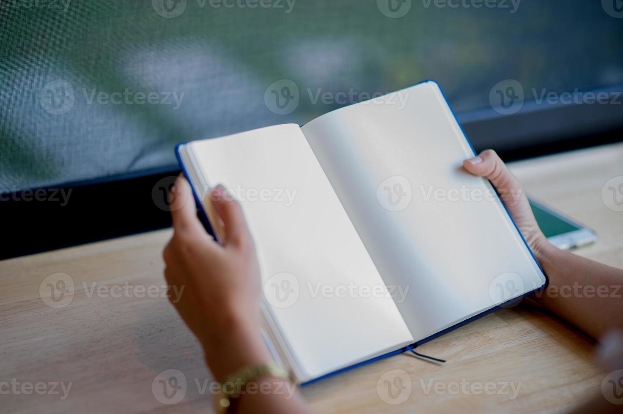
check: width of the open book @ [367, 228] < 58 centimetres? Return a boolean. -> true
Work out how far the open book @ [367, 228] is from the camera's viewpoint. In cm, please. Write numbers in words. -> fifty-six centimetres
